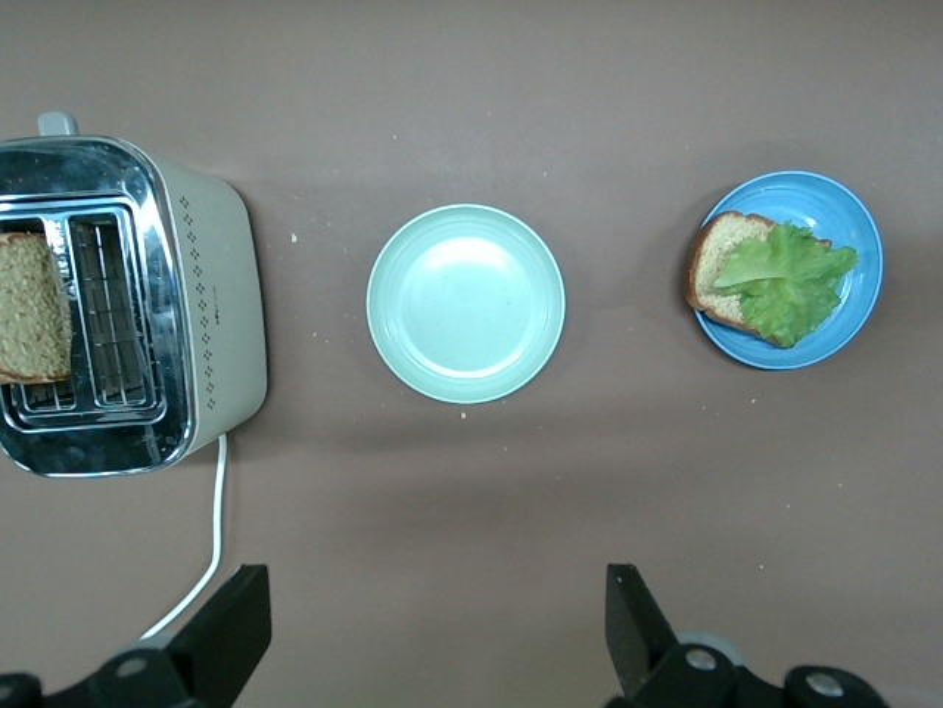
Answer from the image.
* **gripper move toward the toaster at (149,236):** 22 centimetres to the left, 13 centimetres up, 25 centimetres forward
